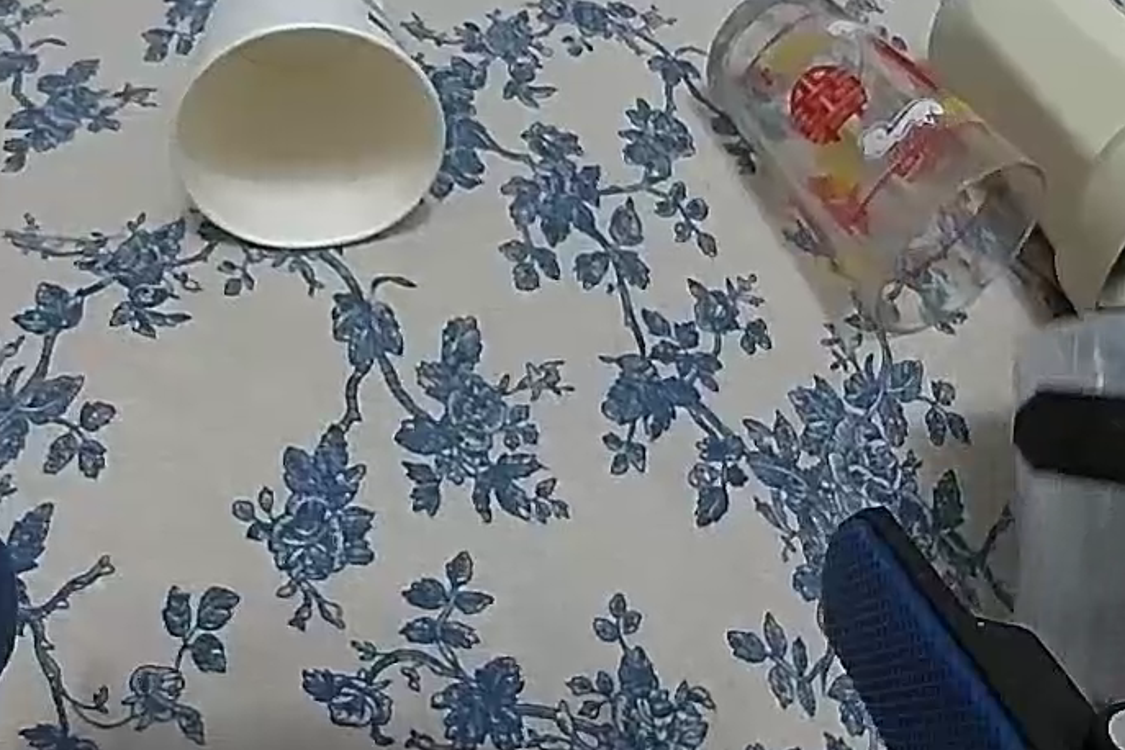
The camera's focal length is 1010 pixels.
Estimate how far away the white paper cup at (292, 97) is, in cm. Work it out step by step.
True size ≈ 6.5 cm
Edges: (176, 163), (395, 40)
Size in pixels = √((395 - 176)² + (163 - 40)²) = 251 px
Depth = focal length × true size / size in pixels = 1010 × 6.5 / 251 = 26.2 cm
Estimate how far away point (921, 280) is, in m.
0.29
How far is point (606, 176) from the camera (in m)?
0.31
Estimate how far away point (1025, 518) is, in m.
0.19
